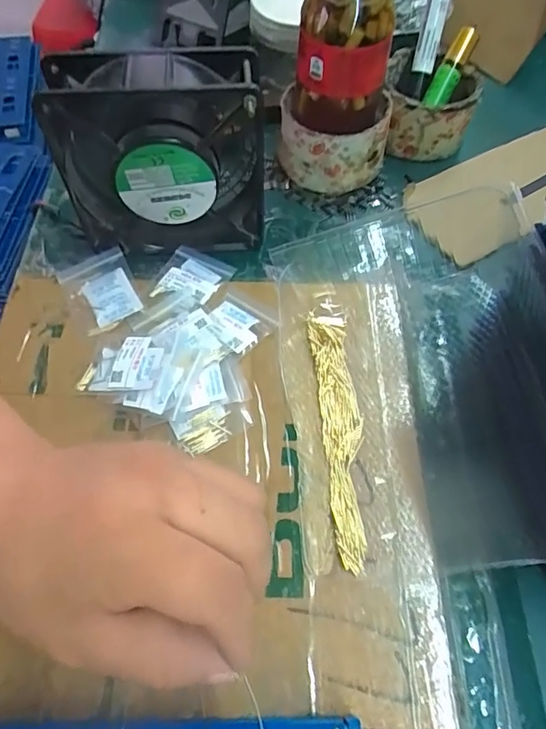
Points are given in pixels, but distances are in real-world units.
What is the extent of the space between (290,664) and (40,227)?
0.326m

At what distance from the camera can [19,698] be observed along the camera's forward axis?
22.1cm

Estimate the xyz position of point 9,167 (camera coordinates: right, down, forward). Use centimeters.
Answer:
(-30.2, -22.6, 56.2)

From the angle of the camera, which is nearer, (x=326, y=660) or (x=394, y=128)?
(x=326, y=660)

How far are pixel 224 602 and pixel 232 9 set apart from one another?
1.546 ft

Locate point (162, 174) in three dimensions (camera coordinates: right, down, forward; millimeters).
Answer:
(-66, -113, 292)

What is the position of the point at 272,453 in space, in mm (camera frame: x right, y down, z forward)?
(0, 50, 275)

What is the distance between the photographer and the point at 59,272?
13.44 inches

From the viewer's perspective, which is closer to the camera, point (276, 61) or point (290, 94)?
point (290, 94)

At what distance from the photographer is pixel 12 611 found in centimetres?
17.3

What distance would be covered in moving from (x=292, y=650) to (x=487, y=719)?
0.090 meters

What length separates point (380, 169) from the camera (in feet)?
1.265

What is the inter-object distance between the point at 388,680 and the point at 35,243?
0.347 meters

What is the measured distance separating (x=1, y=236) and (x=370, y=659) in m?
0.532

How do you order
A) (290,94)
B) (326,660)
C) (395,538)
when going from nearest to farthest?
(326,660) < (395,538) < (290,94)

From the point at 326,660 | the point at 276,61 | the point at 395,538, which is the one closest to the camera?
the point at 326,660

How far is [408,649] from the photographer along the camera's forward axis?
229 mm

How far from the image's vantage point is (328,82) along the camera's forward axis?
1.062 feet

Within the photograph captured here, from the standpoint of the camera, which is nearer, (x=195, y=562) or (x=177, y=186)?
(x=195, y=562)

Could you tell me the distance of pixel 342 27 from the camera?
29.4 centimetres

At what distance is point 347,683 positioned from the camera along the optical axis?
8.79 inches

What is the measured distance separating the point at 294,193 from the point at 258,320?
0.126 metres

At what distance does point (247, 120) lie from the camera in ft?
0.897
